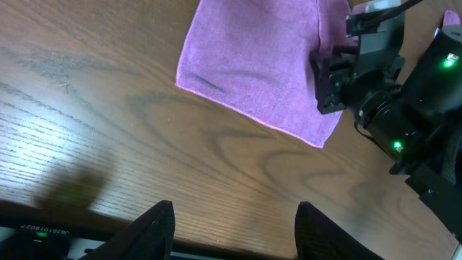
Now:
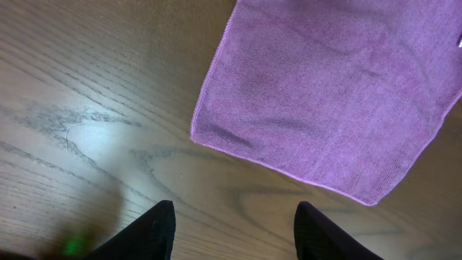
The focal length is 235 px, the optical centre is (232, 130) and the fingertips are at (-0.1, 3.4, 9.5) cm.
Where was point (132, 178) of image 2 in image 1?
[126, 121]
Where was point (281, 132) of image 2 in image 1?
[247, 80]
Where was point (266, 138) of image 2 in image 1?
[236, 86]
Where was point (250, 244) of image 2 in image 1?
[228, 184]
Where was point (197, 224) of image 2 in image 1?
[182, 166]
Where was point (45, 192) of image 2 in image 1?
[44, 135]
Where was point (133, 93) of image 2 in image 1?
[127, 44]
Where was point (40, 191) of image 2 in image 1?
[38, 133]
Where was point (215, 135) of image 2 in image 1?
[196, 80]
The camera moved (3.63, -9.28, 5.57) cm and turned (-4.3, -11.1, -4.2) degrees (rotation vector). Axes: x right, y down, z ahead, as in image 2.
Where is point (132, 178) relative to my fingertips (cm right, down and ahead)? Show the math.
Match in image 1: (126, 121)
Lens distortion: small
Without the rotation = (126, 121) rotated by (4.3, 11.1, 4.2) degrees = (178, 99)
Shift in y = 99 − 178 = -79 px
Pixels from centre = 99 − 130 = -31 px
Depth = (focal length × move down − pixels from centre × move ahead) / shift = (235 × (-9.28) − (-31) × 5.57) / (-79) = (-2180.8 − (-172.67)) / (-79) = -2008.13 / (-79) = 25.4 cm
Right of the camera = (x − centre x) × depth / focal length = (132 − 232) × 25.4 / 235 = -10.8 cm
Down from the camera = (y − centre y) × depth / focal length = (178 − 130) × 25.4 / 235 = 5.2 cm
From the fingertips = (right, down, depth) − fingertips = (-10.8, 5.2, 25.4) − (-0.1, 3.4, 9.5) = (-10.7, 1.8, 15.9) cm
Between the fingers? no
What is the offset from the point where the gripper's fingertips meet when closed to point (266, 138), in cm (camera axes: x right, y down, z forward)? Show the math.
Match in image 1: (236, 86)
Lens distortion: small
Without the rotation = (236, 86) rotated by (4.3, 11.1, 4.2) degrees = (287, 68)
Shift in y = 68 − 138 = -70 px
Pixels from centre = 68 − 130 = -62 px
Depth = (focal length × move down − pixels from centre × move ahead) / shift = (235 × (-9.28) − (-62) × 5.57) / (-70) = (-2180.8 − (-345.34)) / (-70) = -1835.46 / (-70) = 26.2 cm
Right of the camera = (x − centre x) × depth / focal length = (266 − 232) × 26.2 / 235 = 3.8 cm
Down from the camera = (y − centre y) × depth / focal length = (138 − 130) × 26.2 / 235 = 0.9 cm
From the fingertips = (right, down, depth) − fingertips = (3.8, 0.9, 26.2) − (-0.1, 3.4, 9.5) = (3.9, -2.5, 16.7) cm
Between the fingers? no
